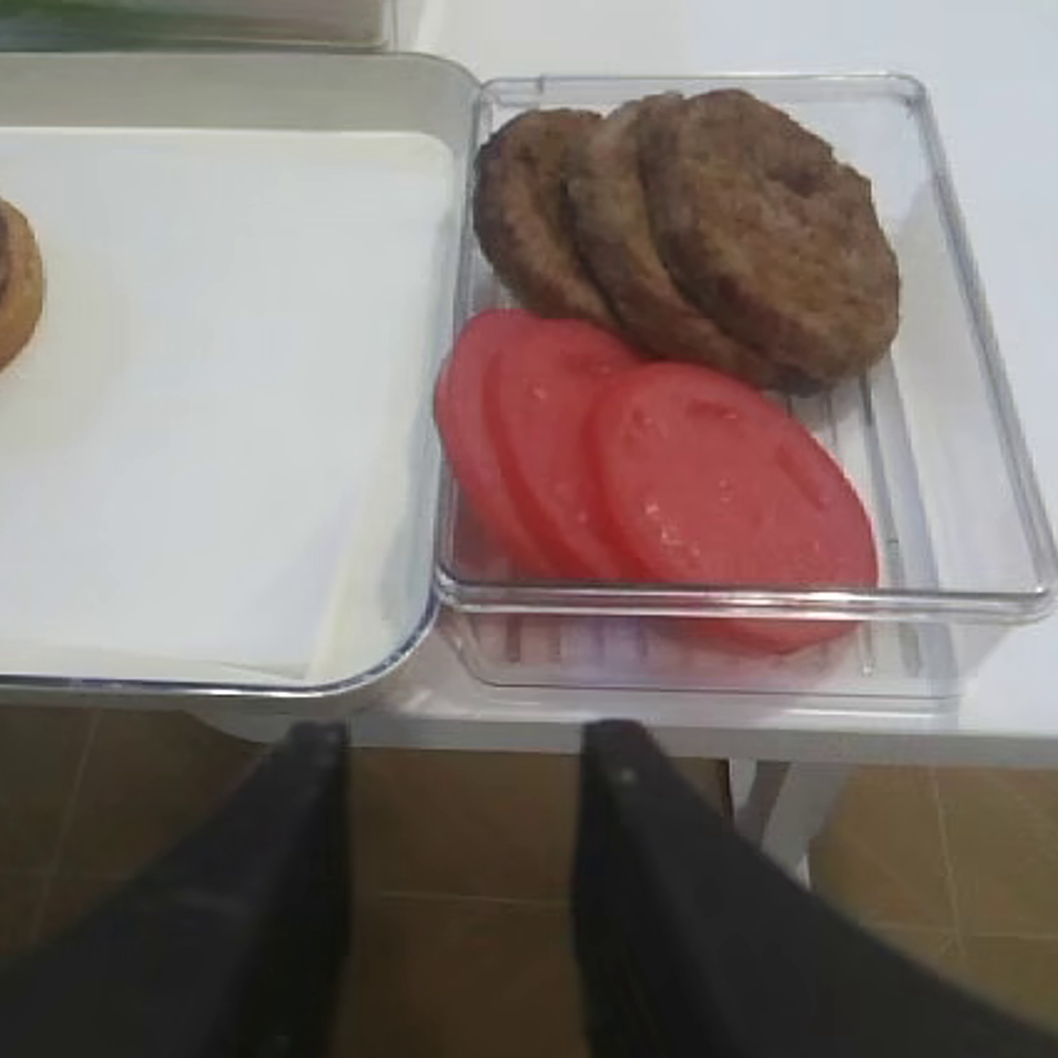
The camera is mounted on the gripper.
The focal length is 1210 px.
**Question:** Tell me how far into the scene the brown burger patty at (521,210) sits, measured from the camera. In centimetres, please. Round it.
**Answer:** 32 cm

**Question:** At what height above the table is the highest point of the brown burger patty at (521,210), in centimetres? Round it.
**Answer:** 6 cm

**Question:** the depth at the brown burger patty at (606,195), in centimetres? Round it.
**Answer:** 32 cm

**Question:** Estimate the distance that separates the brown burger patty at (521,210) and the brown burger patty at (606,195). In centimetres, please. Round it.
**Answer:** 2 cm

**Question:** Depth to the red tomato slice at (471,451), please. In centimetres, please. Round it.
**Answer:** 27 cm

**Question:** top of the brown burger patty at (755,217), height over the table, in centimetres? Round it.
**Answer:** 7 cm

